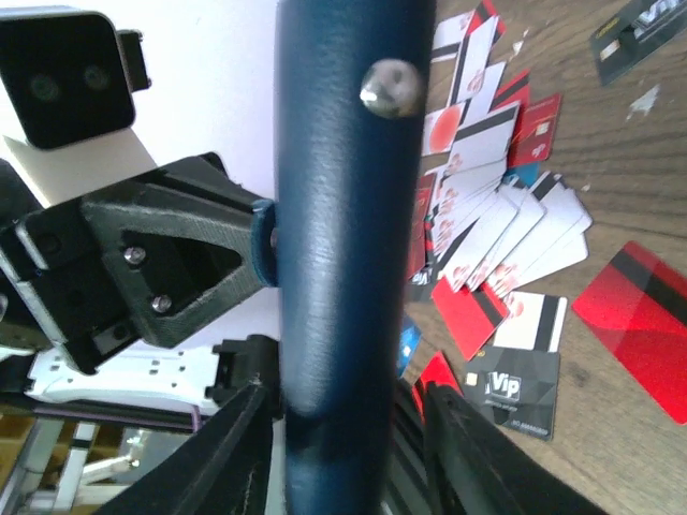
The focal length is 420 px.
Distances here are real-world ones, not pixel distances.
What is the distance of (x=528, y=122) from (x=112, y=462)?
1.389 meters

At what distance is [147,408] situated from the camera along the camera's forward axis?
712 millimetres

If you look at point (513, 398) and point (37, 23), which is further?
point (513, 398)

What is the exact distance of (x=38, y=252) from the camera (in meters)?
0.140

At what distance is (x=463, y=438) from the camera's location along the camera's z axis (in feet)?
0.219

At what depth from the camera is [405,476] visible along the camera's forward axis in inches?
14.28

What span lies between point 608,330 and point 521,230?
0.331ft

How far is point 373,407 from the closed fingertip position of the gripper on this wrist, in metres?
0.012

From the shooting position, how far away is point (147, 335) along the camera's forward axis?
0.556 feet

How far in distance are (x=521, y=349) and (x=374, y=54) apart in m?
0.270

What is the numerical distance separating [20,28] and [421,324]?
13.87 inches

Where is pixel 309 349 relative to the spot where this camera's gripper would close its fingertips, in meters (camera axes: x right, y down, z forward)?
(-0.008, -0.017, -0.015)

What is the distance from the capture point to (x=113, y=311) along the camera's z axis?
164 mm

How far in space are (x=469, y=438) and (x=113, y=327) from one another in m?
0.150

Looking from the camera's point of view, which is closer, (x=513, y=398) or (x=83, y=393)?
(x=513, y=398)

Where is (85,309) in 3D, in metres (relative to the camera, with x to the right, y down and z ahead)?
(-0.097, 0.020, 0.157)

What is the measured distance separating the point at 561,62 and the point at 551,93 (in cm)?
2.5

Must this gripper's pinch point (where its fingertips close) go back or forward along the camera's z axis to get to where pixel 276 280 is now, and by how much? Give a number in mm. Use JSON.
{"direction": "forward", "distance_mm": 37}

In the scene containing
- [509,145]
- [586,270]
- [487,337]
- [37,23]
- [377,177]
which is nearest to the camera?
[377,177]

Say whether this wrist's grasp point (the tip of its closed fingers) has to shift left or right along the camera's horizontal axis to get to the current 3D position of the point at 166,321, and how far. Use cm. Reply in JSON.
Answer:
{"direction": "left", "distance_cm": 6.8}

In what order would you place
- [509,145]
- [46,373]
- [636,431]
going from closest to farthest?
[636,431] → [509,145] → [46,373]

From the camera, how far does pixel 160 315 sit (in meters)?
0.160

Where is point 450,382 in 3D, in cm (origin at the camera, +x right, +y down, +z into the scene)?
(8.9, 10.3, 34.3)

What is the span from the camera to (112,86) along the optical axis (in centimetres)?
15.8

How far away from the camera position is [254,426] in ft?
0.245

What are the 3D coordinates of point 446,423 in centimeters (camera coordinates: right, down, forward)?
(1.8, 2.9, 7.2)

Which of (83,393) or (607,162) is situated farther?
(83,393)
